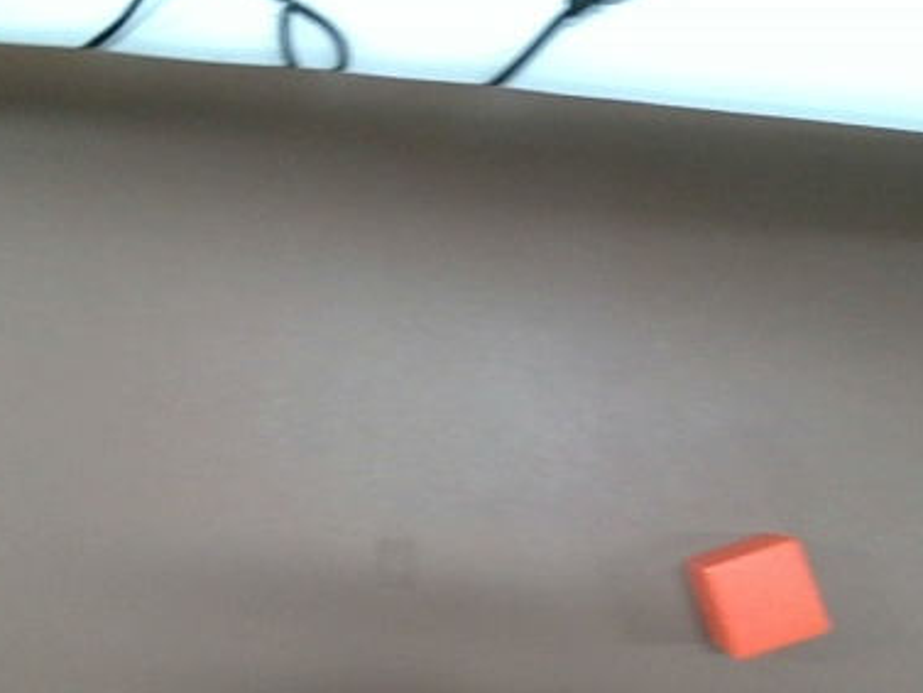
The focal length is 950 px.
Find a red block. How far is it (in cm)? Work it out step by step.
Pixel: (757, 596)
Edges: (701, 614), (813, 577)
Span in pixels = √((813 − 701)² + (614 − 577)²) = 118 px
Real span ≈ 5.8 cm
Distance = focal length × real span / span in pixels = 950 × 5.8 / 118 = 46.7 cm
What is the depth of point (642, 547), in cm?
52.8
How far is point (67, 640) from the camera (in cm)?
55.2
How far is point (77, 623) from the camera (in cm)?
55.2
